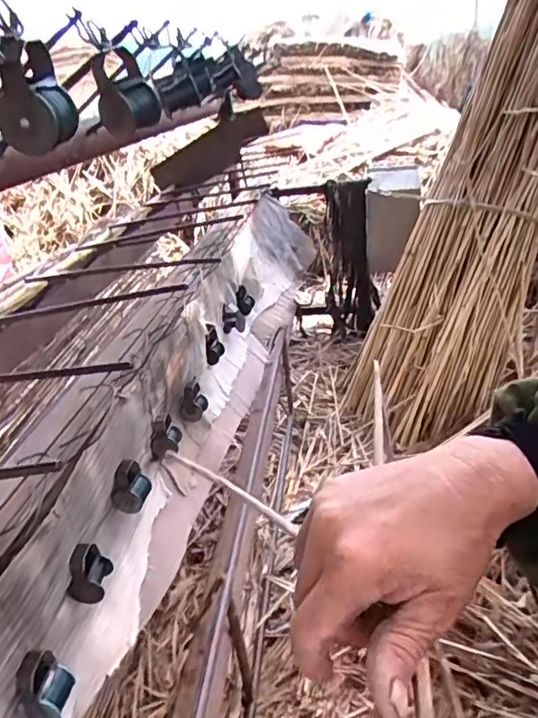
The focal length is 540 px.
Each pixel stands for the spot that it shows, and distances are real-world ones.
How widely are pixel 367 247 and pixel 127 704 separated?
5.474 feet

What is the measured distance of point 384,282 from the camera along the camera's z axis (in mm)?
2319

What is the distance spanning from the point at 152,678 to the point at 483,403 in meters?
1.284

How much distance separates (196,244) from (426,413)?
92.9 cm

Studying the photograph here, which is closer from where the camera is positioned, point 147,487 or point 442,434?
point 147,487

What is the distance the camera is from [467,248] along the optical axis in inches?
66.82

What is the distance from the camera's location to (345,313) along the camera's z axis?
2338 millimetres

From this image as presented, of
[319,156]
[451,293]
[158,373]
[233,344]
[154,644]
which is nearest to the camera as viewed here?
[158,373]

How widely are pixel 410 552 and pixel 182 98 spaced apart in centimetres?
59.9

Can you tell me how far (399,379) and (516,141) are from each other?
944 millimetres

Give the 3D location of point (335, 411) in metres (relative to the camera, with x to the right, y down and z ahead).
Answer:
(0.241, 0.191, 1.947)

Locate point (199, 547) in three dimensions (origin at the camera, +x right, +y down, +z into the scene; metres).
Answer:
(-0.187, 0.509, 1.453)

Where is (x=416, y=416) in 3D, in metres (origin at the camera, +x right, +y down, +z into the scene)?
(0.467, 0.183, 1.708)

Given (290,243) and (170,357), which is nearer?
(170,357)

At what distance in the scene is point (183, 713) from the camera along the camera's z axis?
32.07 inches

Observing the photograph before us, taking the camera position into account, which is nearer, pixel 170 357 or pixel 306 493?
pixel 170 357

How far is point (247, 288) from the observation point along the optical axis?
149.8cm

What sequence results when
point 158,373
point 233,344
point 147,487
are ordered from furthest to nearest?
1. point 233,344
2. point 158,373
3. point 147,487

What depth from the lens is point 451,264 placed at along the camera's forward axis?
5.559 feet

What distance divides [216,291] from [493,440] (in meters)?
1.029

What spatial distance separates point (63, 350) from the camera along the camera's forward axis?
104.3 cm

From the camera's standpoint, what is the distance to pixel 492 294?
68.06 inches

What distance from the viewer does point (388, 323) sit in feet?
5.710
